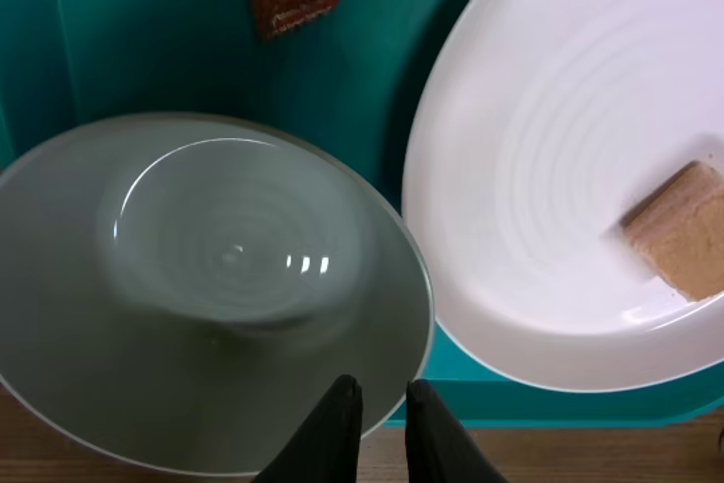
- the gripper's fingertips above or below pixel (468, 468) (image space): above
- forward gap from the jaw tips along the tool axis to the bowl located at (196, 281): 0.064 m
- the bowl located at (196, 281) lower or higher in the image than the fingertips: higher
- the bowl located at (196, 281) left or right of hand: left
